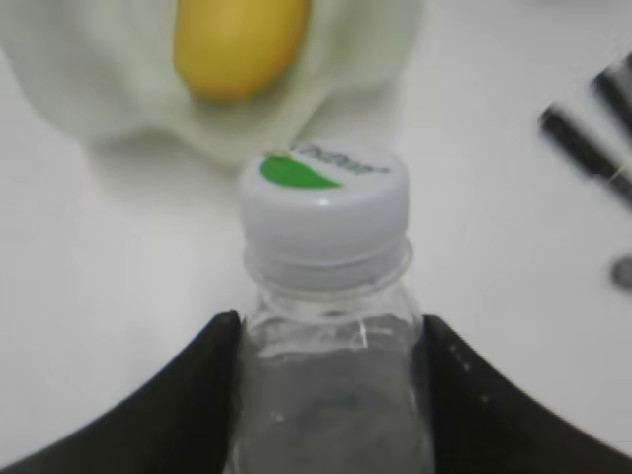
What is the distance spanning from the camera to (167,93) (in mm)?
213

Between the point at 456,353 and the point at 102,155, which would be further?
the point at 102,155

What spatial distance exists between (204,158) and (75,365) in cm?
9.8

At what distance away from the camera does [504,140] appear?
230mm

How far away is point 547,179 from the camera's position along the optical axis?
0.756 feet

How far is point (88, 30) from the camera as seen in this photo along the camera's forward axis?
0.665 ft

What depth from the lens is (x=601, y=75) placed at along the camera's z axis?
0.788 ft

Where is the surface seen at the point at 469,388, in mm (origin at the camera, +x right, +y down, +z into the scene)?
(26, 29, 84)

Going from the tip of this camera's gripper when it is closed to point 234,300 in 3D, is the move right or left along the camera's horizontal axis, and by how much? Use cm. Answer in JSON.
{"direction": "left", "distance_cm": 3.7}

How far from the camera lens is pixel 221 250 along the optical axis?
207 mm

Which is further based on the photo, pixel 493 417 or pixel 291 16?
pixel 291 16

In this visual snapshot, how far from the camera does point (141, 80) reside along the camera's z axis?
0.695 ft

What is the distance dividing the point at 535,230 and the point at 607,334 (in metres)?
0.056

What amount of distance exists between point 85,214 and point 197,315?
2.47 inches

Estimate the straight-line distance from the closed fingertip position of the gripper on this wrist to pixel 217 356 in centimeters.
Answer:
3.3

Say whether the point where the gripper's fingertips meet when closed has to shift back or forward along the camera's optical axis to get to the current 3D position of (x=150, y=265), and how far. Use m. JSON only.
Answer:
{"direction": "forward", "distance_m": 0.083}

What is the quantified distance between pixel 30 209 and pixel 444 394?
18.1 cm

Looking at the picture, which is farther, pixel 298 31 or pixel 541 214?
pixel 541 214

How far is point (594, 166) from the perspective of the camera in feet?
0.768

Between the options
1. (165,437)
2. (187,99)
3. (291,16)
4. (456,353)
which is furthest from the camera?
(187,99)

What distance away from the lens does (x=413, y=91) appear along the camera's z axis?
0.749ft

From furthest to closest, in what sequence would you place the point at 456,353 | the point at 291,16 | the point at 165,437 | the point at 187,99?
1. the point at 187,99
2. the point at 291,16
3. the point at 456,353
4. the point at 165,437

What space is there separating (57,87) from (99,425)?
0.177 metres

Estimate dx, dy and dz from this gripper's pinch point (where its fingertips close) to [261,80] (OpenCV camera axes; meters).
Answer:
(-0.024, -0.089, 0.069)

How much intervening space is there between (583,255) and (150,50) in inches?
8.49

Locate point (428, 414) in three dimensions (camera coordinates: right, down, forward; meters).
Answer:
(0.024, 0.042, 0.107)

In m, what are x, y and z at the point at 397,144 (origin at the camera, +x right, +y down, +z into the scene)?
(0.038, -0.035, 0.224)
